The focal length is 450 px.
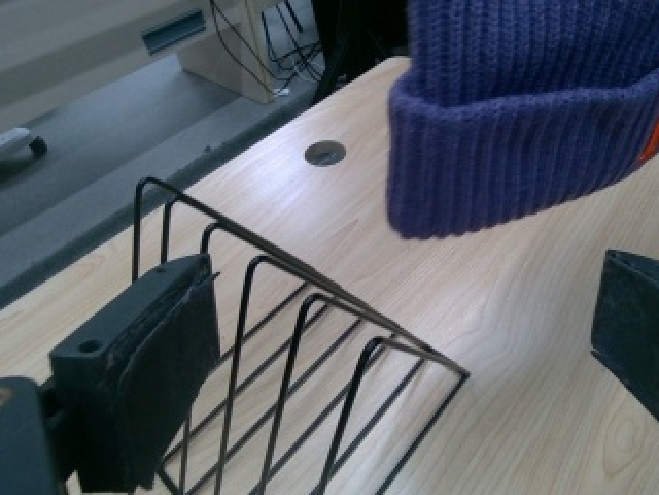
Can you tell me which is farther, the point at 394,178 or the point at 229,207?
the point at 229,207

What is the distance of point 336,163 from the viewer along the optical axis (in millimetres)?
514

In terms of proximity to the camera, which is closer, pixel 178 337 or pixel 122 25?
pixel 178 337

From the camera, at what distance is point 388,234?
1.417 ft

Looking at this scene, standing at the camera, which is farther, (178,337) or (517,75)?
(517,75)

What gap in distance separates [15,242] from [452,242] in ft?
4.702

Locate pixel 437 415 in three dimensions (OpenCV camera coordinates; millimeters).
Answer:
(76, 118, 309)

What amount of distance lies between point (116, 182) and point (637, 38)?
161.0cm

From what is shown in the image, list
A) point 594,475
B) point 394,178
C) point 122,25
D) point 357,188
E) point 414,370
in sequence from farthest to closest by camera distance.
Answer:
point 122,25 > point 357,188 > point 414,370 > point 594,475 > point 394,178

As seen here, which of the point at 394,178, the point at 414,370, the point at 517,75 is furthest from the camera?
the point at 414,370

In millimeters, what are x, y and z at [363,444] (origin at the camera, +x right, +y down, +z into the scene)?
(24, 135, 305)

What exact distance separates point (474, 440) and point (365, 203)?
0.252 metres

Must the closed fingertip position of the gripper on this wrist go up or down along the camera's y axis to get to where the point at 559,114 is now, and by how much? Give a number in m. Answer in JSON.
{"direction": "up", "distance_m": 0.052}

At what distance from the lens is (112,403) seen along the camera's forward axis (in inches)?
2.47

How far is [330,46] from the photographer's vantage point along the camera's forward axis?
4.963 feet

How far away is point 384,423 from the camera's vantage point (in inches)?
12.27

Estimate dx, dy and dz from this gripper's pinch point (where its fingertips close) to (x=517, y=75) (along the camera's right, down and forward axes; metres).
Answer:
(0.044, -0.063, 0.027)

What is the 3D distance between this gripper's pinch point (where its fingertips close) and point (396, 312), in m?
0.266

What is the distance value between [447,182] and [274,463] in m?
0.241

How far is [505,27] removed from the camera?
0.133 metres

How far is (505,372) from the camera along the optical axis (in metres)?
0.324

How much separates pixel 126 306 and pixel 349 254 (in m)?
0.351

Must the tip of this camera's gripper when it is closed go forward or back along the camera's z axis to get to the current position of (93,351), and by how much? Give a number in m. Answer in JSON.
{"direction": "back", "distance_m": 0.048}

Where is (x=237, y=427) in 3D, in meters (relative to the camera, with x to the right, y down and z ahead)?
(-0.065, 0.129, 0.325)

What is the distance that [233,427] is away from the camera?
0.325m

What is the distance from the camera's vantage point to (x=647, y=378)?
76 millimetres

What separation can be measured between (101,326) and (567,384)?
0.331 m
